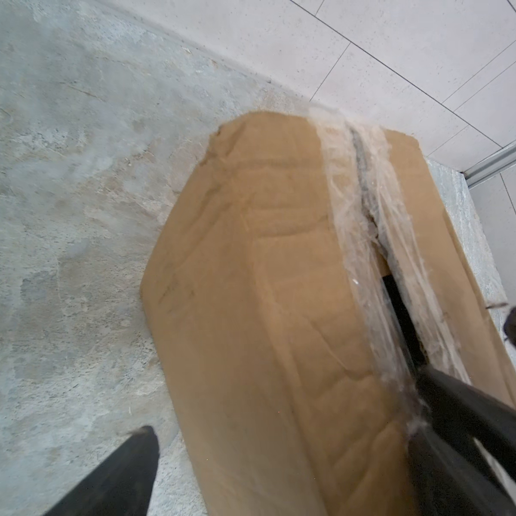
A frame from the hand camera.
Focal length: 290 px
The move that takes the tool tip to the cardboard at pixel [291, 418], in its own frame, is 3 mm to the right, 21 mm up and 9 mm back.
